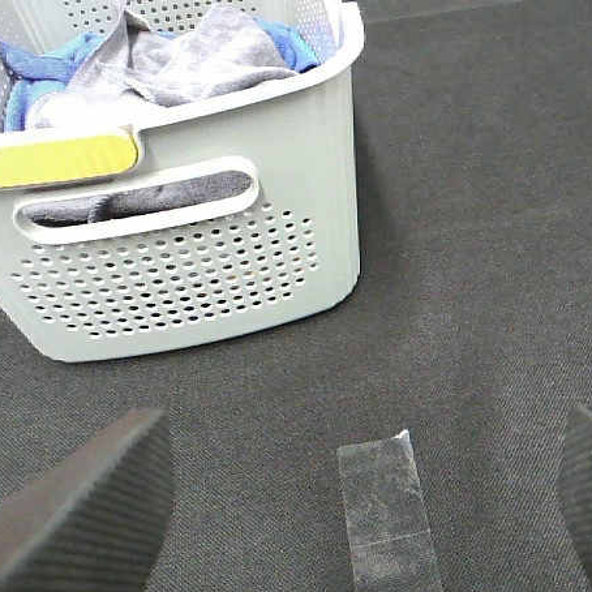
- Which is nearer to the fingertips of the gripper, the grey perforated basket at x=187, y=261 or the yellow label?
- the yellow label
